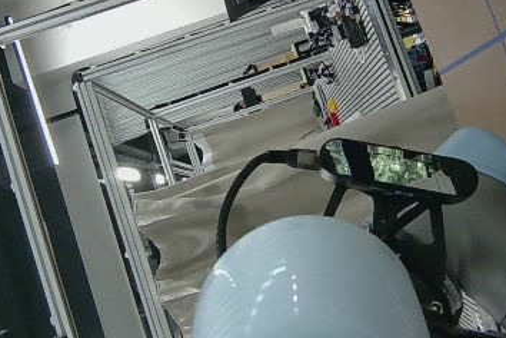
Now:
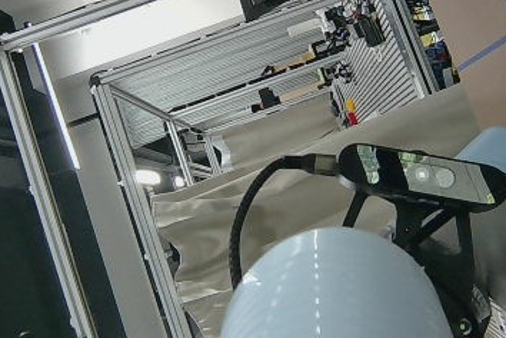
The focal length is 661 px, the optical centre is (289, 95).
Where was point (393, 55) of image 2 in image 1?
[376, 56]
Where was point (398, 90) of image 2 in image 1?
[380, 92]
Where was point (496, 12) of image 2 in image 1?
[479, 18]
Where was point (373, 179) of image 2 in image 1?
moved
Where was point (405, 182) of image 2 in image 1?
moved
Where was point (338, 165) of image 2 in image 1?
moved
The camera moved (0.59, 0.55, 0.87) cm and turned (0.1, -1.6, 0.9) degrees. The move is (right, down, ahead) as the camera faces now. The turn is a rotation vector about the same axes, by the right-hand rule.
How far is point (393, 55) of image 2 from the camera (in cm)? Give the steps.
Same point in image 1: (376, 56)
Lens distortion: small
Corrected for the turn = (376, 56) rotated by (-0.1, 1.6, -0.9) degrees = (394, 55)
Parallax in x = 394 - 393 = 1 px, too small to triangulate
Estimated depth ≈ 219.1 cm
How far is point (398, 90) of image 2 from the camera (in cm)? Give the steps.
Same point in image 1: (380, 92)
Lens distortion: small
Corrected for the turn = (380, 92) rotated by (-0.1, 1.6, -0.9) degrees = (399, 92)
Parallax in y = 92 - 90 = 2 px, too small to triangulate
Estimated depth ≈ 234.0 cm
